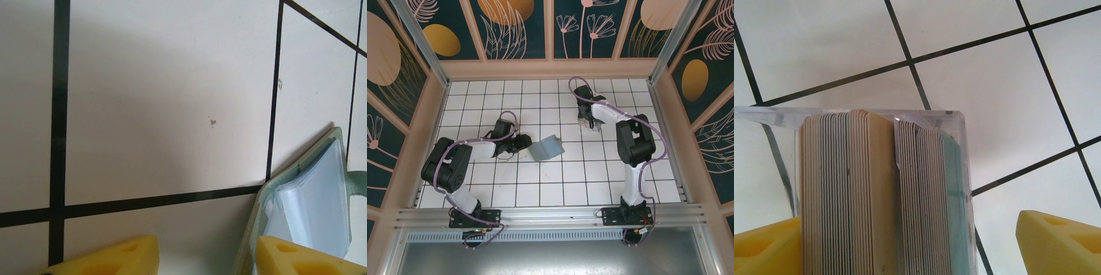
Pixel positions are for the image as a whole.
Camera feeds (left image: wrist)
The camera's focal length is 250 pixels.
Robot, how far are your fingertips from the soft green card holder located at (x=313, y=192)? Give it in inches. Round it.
4
